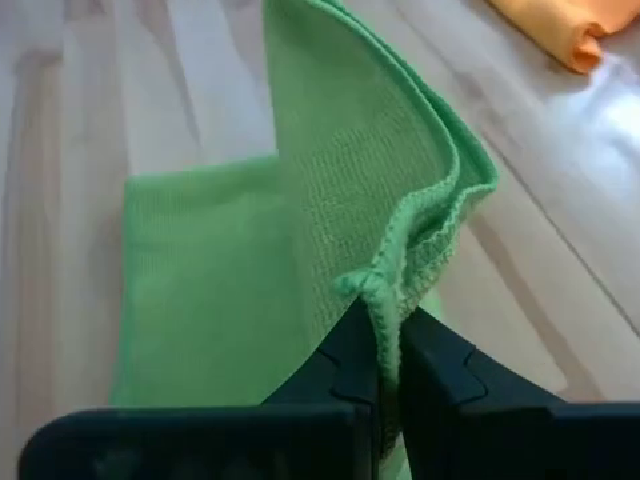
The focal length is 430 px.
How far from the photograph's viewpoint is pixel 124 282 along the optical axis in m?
0.24

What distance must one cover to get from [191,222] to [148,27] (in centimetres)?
22.3

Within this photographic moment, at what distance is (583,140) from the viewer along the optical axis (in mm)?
269

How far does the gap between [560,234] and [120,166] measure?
27.4 cm

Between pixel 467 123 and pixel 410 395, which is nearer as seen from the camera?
pixel 410 395

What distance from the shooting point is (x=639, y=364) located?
0.627ft

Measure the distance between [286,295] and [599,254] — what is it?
6.70 inches

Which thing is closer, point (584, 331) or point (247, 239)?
point (584, 331)

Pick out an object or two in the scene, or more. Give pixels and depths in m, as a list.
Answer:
- towel [200, 294]: 0.234 m

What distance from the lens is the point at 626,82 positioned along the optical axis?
0.30m

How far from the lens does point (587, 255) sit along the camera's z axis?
0.22m

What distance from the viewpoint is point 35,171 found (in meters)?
0.30

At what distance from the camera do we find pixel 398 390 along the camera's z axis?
0.274 ft

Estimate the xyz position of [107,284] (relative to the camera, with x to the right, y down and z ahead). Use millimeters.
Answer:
(-114, 24, 242)

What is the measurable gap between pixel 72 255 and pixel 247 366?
12.6 cm

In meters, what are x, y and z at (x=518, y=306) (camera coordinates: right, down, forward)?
(0.100, 0.033, 0.213)

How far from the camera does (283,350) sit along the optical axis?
21.2 centimetres

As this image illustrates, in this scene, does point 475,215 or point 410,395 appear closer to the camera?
point 410,395
